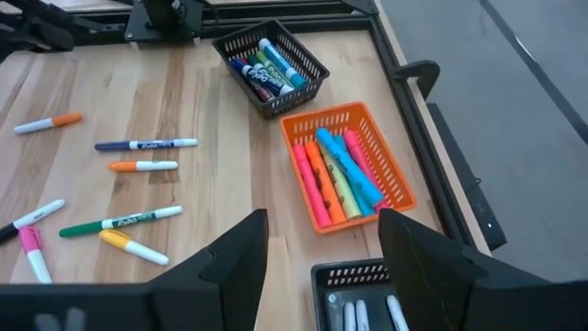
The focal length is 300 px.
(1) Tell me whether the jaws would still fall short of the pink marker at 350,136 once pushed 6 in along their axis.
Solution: yes
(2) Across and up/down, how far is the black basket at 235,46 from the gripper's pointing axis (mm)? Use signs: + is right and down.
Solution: [-105, -68]
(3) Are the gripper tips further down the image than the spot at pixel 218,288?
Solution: no
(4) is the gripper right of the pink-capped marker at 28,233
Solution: yes
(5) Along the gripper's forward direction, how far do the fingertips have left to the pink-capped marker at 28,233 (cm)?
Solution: 19.0
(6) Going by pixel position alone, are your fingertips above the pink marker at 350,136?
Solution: no
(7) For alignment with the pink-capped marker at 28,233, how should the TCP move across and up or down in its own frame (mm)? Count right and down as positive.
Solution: [-314, 132]
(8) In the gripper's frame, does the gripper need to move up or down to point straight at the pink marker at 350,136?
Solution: down
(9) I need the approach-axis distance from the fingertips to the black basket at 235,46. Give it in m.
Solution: 0.409
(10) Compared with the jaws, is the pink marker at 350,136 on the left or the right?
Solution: right
